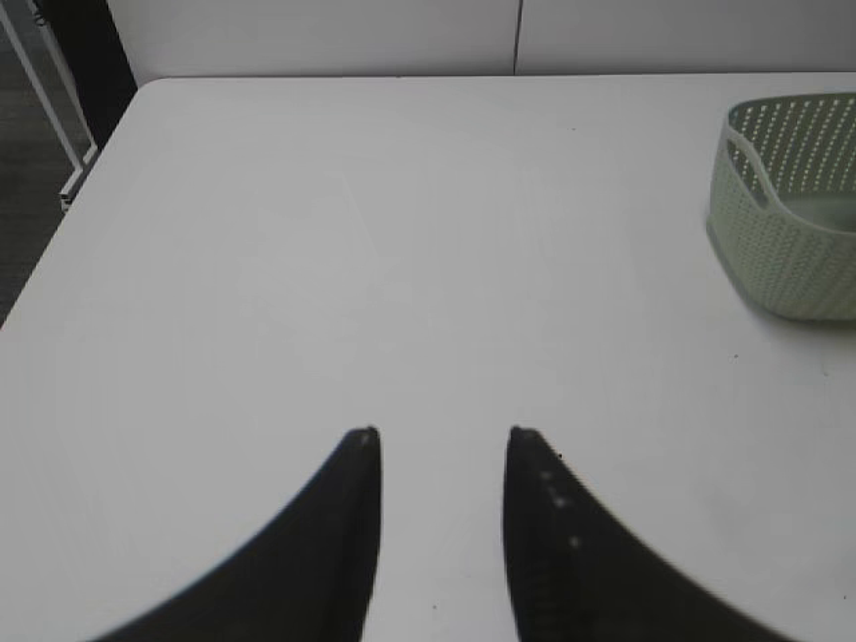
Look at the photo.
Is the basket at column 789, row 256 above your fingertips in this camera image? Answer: yes
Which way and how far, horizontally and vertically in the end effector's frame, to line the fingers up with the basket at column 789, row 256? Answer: right: 0.211 m and down: 0.042 m
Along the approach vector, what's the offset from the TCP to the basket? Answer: 0.280 m
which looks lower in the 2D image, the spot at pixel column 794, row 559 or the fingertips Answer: the spot at pixel column 794, row 559
